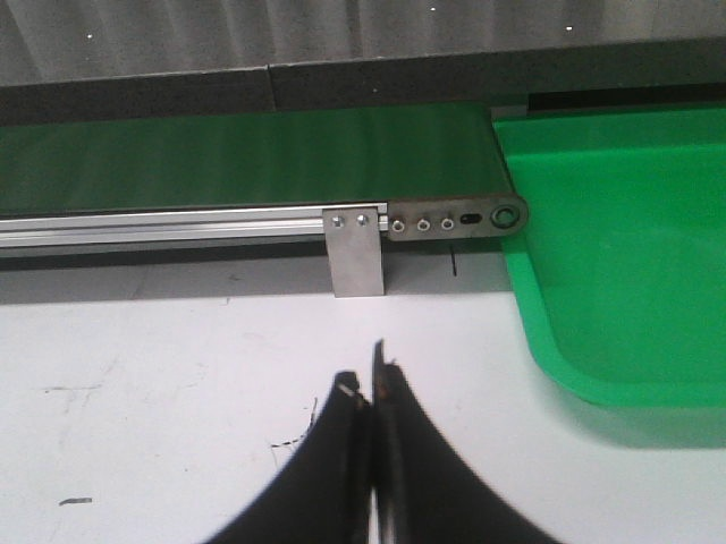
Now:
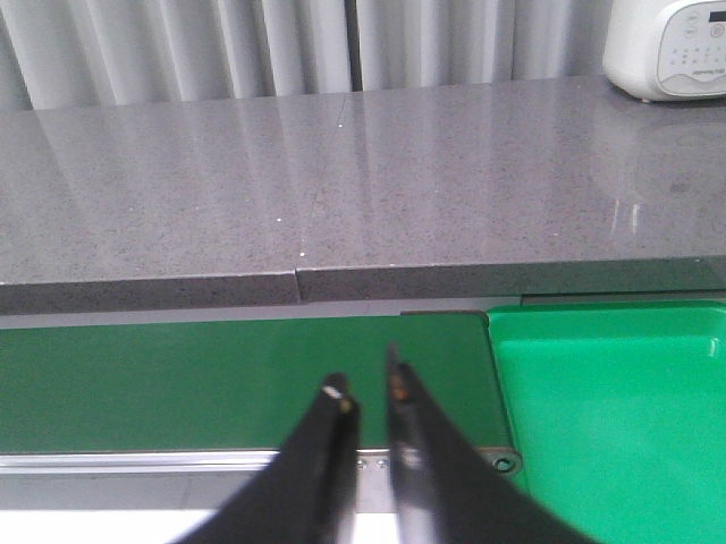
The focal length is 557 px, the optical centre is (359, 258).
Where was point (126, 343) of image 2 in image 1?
[71, 136]
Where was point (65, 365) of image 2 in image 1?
[0, 154]
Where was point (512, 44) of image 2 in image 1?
out of view
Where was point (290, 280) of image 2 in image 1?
[263, 79]
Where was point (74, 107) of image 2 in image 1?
out of view
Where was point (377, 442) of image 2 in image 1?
[355, 199]
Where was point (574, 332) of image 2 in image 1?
[587, 142]
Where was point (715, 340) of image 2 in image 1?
out of view
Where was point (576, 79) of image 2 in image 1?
out of view
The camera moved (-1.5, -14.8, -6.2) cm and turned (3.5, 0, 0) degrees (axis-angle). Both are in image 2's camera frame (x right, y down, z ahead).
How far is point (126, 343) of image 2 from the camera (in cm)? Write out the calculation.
Match in image 1: (71, 136)
Lens distortion: small
Corrected for the turn = (71, 136) rotated by (-3.5, 0, 0) degrees = (74, 171)
Shift in y = 171 − 343 = -172 px
Pixels from centre = 171 − 258 = -87 px
Depth = (focal length × move down − pixels from centre × move ahead) ÷ shift = (557 × (-14.8) − (-87) × (-6.2)) ÷ (-172) = (-8243.6 − 539.4) ÷ (-172) = -8783 ÷ (-172) = 51.1 cm
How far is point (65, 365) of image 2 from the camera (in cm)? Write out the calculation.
Match in image 1: (0, 154)
Lens distortion: small
Corrected for the turn = (0, 154) rotated by (-3.5, 0, 0) degrees = (3, 189)
Shift in y = 189 − 365 = -176 px
Pixels from centre = 189 − 258 = -69 px
Depth = (focal length × move down − pixels from centre × move ahead) ÷ shift = (557 × (-14.8) − (-69) × (-6.2)) ÷ (-176) = (-8243.6 − 427.8) ÷ (-176) = -8671.4 ÷ (-176) = 49.3 cm
